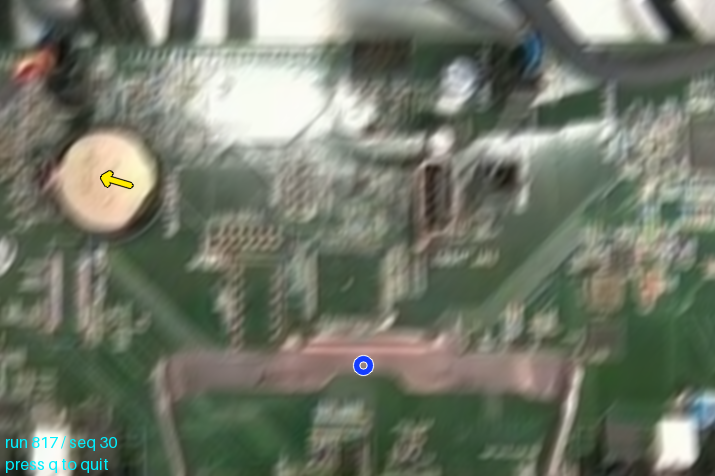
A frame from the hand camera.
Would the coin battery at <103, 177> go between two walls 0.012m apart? No.
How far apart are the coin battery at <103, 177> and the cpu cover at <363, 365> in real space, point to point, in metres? 0.063
